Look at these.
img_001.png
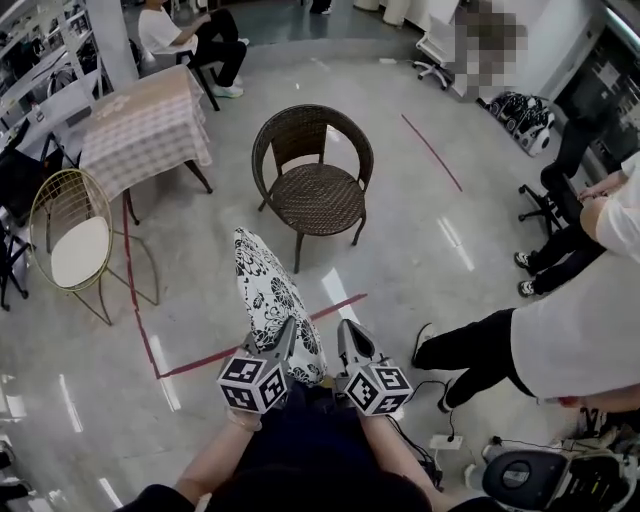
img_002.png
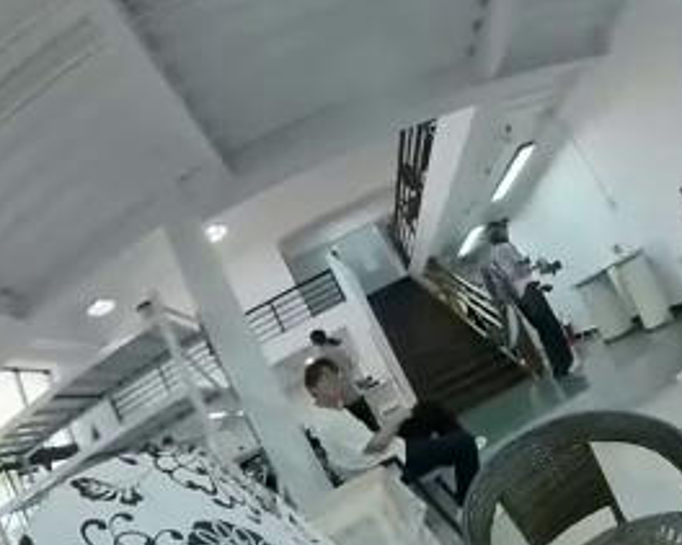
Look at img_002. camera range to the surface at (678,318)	2.64 m
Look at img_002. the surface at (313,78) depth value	2.54 m
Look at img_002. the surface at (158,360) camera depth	2.46 m
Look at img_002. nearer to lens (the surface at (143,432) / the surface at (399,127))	the surface at (143,432)
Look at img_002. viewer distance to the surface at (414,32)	2.46 m
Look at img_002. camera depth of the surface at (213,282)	2.60 m
